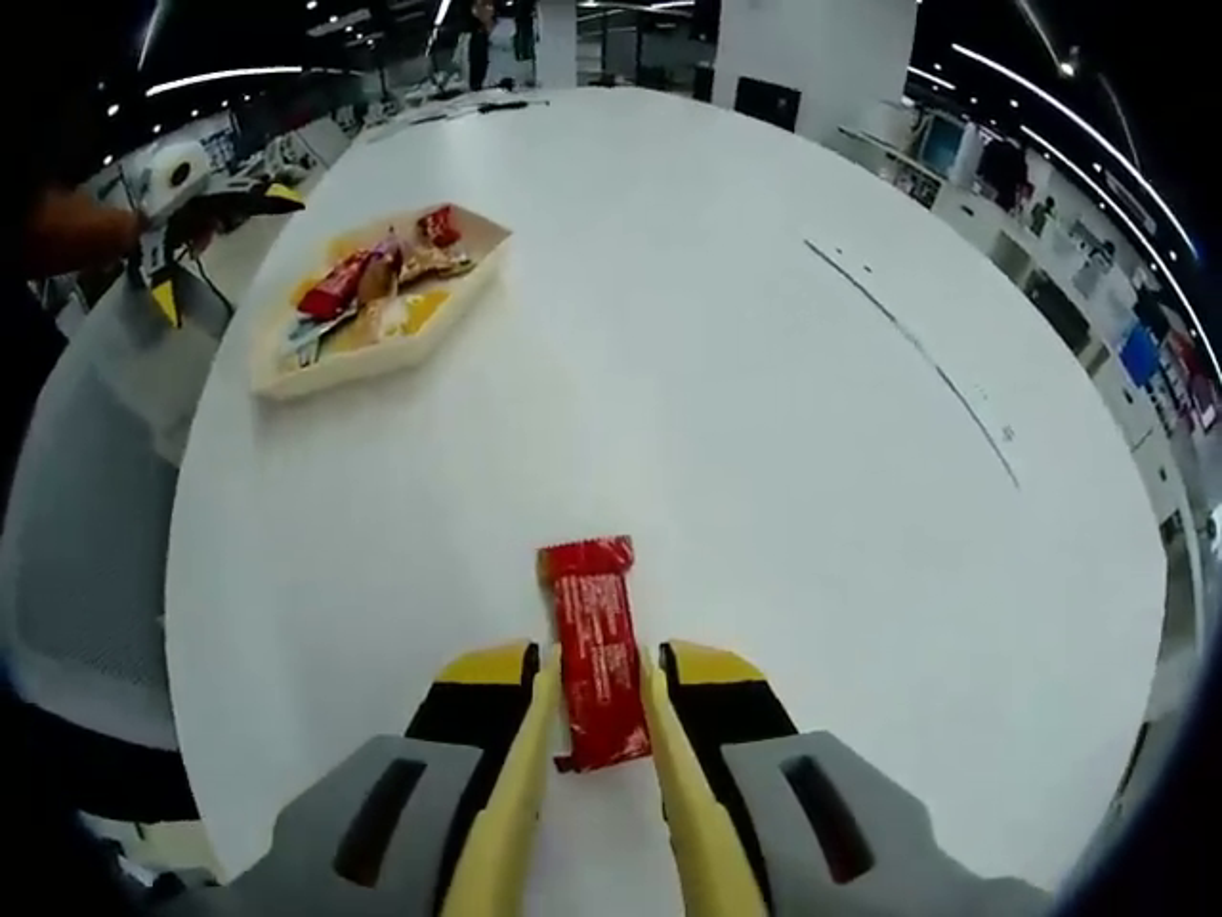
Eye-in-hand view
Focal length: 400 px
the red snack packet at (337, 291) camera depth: 21.5cm
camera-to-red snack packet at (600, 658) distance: 13.1cm
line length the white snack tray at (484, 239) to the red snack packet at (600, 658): 28.2cm
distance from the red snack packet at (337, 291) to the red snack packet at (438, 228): 10.6cm
